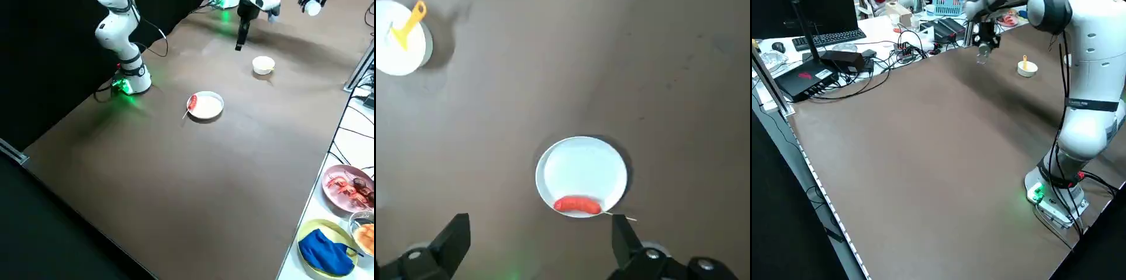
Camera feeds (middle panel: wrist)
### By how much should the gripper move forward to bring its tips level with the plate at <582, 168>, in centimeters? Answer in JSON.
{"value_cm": 33.6}

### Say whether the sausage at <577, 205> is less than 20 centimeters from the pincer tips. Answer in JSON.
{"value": false}

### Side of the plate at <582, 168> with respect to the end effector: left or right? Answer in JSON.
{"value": "right"}

